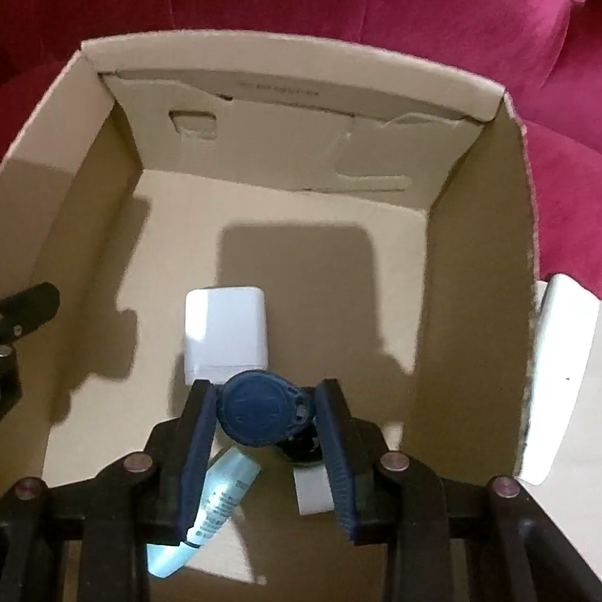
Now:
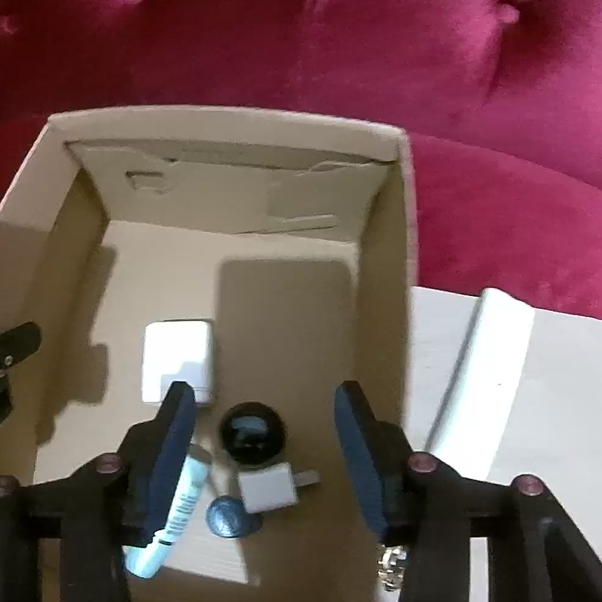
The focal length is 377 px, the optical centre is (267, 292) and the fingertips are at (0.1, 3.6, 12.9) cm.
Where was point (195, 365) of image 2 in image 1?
[244, 338]
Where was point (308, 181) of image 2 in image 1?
[386, 135]
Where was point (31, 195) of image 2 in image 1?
[55, 129]
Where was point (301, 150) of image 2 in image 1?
[387, 96]
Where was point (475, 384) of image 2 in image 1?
[545, 376]
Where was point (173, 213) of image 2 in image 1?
[220, 163]
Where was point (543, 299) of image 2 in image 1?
out of view
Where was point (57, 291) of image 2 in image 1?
[80, 247]
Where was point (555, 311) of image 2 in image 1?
out of view
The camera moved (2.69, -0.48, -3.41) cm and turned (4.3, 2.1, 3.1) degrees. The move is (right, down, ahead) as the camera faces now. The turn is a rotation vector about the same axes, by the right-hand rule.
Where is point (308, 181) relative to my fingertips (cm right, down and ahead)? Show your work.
Match in image 1: (386, 135)
Lens distortion: too large to triangulate
Depth ≈ 21.8 cm
Right of the camera ≈ 2.4 cm
Down from the camera ≈ -6.6 cm
From the fingertips = (right, down, depth) - fingertips = (2.4, -6.6, 21.8) - (0.1, 3.6, 12.9) = (2.3, -10.2, 8.9) cm
Between the fingers? no
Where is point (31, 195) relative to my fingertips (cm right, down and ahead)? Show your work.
Match in image 1: (55, 129)
Lens distortion: too large to triangulate
Depth ≈ 18.6 cm
Right of the camera ≈ -14.0 cm
Down from the camera ≈ -5.7 cm
From the fingertips = (right, down, depth) - fingertips = (-14.0, -5.7, 18.6) - (0.1, 3.6, 12.9) = (-14.1, -9.3, 5.7) cm
Between the fingers? no
